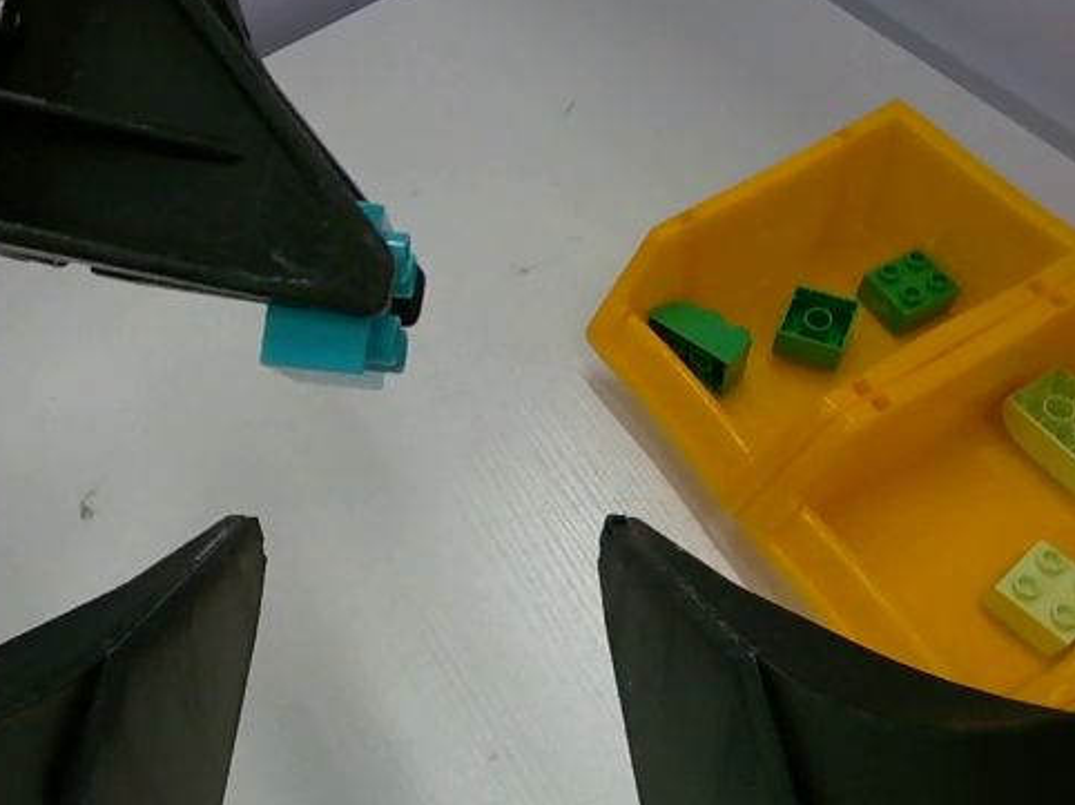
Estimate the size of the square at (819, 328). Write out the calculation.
Actual size: about 3.0 cm
Endpoints: (787, 318), (848, 338)
Size in pixels = sqrt((848 - 787)^2 + (338 - 318)^2) = 64 px
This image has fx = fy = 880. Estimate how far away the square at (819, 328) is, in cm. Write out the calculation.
Distance = focal length * actual size / size in pixels = 880 * 3.0 / 64 = 41.2 cm
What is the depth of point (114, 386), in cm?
50.7
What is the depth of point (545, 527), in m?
0.418
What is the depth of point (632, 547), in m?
0.125
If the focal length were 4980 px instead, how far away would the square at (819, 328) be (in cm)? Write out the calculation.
Distance = focal length * actual size / size in pixels = 4980 * 3.0 / 64 = 233.4 cm
